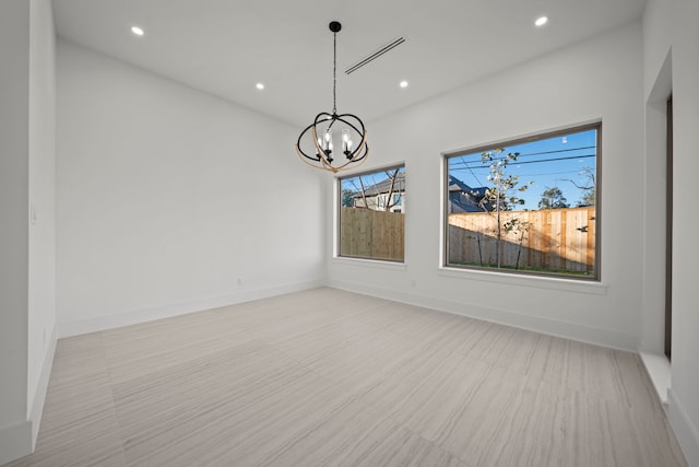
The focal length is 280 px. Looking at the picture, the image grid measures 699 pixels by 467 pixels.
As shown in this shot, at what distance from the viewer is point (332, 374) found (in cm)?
223

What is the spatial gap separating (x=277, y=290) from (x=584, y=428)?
423 centimetres

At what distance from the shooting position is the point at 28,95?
1.50 meters

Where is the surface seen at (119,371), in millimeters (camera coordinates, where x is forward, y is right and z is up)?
(2289, -1910, -1143)

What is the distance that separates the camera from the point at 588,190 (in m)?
3.06

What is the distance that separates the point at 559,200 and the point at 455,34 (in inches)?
86.6

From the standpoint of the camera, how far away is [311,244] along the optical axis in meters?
5.50

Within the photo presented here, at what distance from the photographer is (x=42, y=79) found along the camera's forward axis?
1971mm

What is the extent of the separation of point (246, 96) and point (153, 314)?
3.30m

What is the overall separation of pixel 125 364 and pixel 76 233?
1653 mm

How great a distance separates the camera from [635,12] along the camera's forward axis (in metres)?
2.53

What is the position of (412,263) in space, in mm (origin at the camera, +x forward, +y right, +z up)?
(4340, 989, -464)

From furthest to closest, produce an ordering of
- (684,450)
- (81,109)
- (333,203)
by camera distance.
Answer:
1. (333,203)
2. (81,109)
3. (684,450)

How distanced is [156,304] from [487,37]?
16.3 feet

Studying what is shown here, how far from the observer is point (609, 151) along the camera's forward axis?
9.11 feet

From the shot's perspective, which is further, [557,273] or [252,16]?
[557,273]

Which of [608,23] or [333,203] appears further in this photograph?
[333,203]

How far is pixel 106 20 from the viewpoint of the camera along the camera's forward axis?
8.75 ft

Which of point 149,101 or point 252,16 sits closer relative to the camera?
point 252,16

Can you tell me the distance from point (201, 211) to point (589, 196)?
192 inches

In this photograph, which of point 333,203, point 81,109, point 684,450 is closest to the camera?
point 684,450

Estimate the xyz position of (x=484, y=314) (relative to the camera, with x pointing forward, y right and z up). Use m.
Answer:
(3.56, 1.74, -1.04)

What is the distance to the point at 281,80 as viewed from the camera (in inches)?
146
